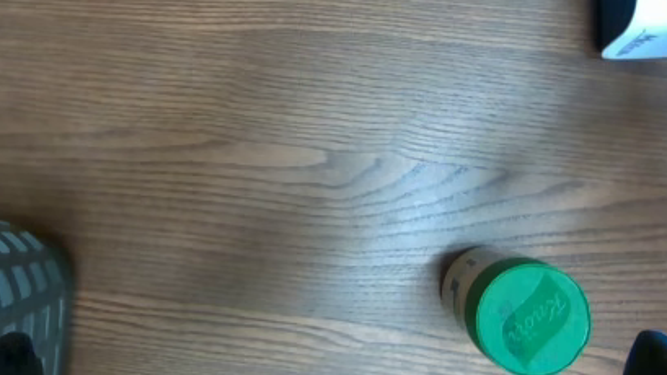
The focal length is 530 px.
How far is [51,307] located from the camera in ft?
1.056

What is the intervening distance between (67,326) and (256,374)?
5.53 inches

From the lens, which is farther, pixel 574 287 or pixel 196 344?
pixel 196 344

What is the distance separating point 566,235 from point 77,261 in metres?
0.359

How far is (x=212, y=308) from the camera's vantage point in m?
0.386

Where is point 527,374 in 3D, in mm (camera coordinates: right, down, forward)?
(109, 105, 308)

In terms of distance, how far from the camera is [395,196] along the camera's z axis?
0.390m

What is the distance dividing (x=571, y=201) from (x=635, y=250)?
5.7 cm

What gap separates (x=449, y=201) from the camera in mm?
391

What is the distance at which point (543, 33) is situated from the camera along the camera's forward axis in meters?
0.394

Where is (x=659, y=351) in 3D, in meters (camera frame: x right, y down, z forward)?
(0.050, 0.025, 0.085)

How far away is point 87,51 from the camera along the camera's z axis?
0.383 metres

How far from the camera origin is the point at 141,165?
1.260 ft

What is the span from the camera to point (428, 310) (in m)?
0.391

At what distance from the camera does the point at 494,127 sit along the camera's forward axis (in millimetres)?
393

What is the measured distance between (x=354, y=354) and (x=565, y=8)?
0.968 ft

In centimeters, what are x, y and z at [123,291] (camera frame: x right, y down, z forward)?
(-15.6, 7.7, 38.4)

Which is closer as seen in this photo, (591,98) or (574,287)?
(574,287)

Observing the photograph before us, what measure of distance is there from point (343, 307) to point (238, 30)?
21.8 cm

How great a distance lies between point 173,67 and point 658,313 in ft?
1.297
